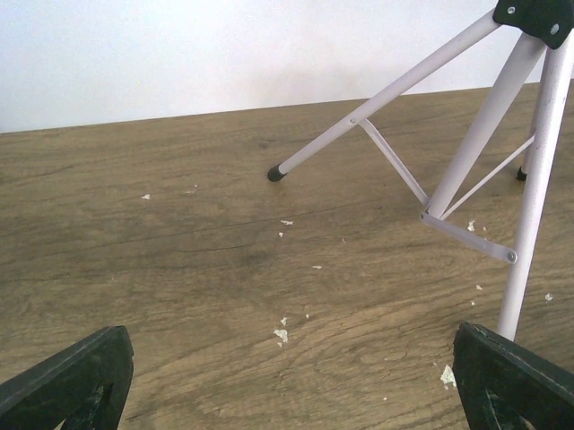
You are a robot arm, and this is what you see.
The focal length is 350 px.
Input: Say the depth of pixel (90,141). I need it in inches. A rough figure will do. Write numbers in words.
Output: twenty inches
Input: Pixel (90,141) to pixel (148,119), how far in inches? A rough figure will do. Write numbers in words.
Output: four inches
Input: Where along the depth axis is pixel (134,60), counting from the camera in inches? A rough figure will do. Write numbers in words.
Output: nineteen inches
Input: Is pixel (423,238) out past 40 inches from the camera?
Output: no
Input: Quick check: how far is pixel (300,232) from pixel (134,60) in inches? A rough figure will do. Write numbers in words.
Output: thirteen inches
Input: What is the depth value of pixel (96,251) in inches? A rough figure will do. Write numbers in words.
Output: sixteen inches
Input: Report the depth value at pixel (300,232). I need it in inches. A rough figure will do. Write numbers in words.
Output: seventeen inches
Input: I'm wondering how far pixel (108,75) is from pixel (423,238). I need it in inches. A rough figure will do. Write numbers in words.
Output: nineteen inches
